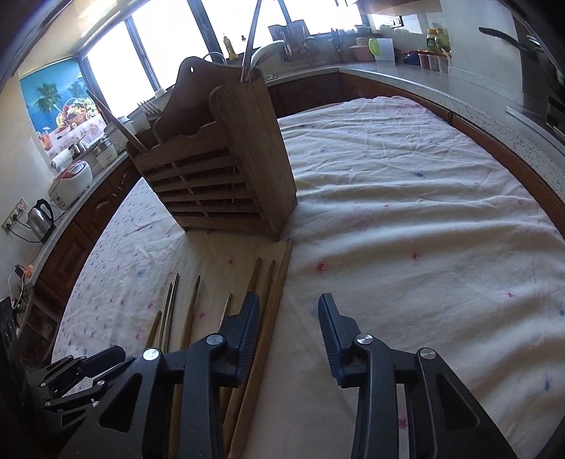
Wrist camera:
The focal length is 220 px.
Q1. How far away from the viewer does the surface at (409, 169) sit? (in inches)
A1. approx. 8.2in

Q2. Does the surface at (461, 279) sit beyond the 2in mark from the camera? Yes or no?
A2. yes

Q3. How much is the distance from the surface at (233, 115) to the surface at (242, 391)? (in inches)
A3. approx. 6.9in

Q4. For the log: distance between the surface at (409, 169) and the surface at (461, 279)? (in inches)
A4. approx. 5.6in

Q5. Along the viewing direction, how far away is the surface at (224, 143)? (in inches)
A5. approx. 5.1in

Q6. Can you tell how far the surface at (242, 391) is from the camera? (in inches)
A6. approx. 4.4in

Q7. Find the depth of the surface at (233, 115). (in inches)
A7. approx. 4.8in

